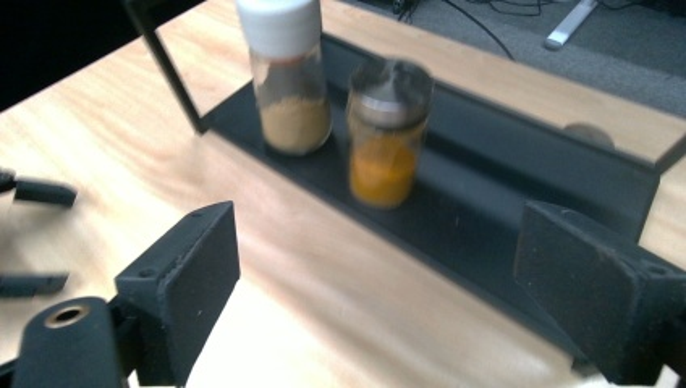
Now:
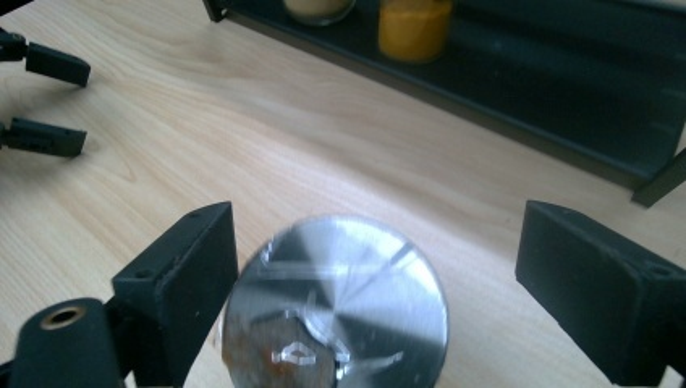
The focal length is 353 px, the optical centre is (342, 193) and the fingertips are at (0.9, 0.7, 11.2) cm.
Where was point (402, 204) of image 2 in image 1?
[361, 364]
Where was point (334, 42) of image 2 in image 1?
[308, 176]
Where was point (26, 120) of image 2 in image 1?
[10, 276]
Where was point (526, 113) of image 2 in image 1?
[481, 269]
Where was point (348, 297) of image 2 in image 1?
out of view
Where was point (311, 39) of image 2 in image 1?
[287, 171]
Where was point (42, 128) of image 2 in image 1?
[25, 281]
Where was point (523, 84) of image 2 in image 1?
[481, 234]
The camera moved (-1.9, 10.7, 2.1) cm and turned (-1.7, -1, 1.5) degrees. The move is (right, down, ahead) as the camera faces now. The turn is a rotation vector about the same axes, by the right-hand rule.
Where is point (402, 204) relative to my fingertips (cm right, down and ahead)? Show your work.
Match in image 1: (361, 364)
Lens distortion: small
Without the rotation = (361, 364) rotated by (1.7, 1, -1.5) degrees = (371, 351)
Disparity in y = 351 - 204 = 147 px
Pixels from centre = 351 - 193 = 158 px
Depth = (focal length * move down - pixels from centre * move ahead) / disparity = (353 * 10.7 - 158 * 2.1) / 147 = (3777.1 - 331.8) / 147 = 3445.3 / 147 = 23.4 cm
Right of the camera = (x - centre x) * depth / focal length = (402 - 342) * 23.4 / 353 = 4.0 cm
Down from the camera = (y - centre y) * depth / focal length = (204 - 193) * 23.4 / 353 = 0.7 cm
Offset = (right, down, depth) - fingertips = (4.0, 0.7, 23.4) - (0.9, 0.7, 11.2) = (3.1, 0.0, 12.2) cm
Would the fingertips close on that exact spot? no
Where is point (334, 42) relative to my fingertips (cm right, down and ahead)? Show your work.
Match in image 1: (308, 176)
Lens distortion: small
Without the rotation = (308, 176) rotated by (1.7, 1, -1.5) degrees = (314, 166)
Disparity in y = 166 - 42 = 124 px
Pixels from centre = 166 - 193 = -27 px
Depth = (focal length * move down - pixels from centre * move ahead) / disparity = (353 * 10.7 - (-27) * 2.1) / 124 = (3777.1 - (-56.7)) / 124 = 3833.8 / 124 = 30.9 cm
Right of the camera = (x - centre x) * depth / focal length = (334 - 342) * 30.9 / 353 = -0.7 cm
Down from the camera = (y - centre y) * depth / focal length = (42 - 193) * 30.9 / 353 = -13.2 cm
Offset = (right, down, depth) - fingertips = (-0.7, -13.2, 30.9) - (0.9, 0.7, 11.2) = (-1.6, -13.9, 19.7) cm
Would the fingertips close on that exact spot? no
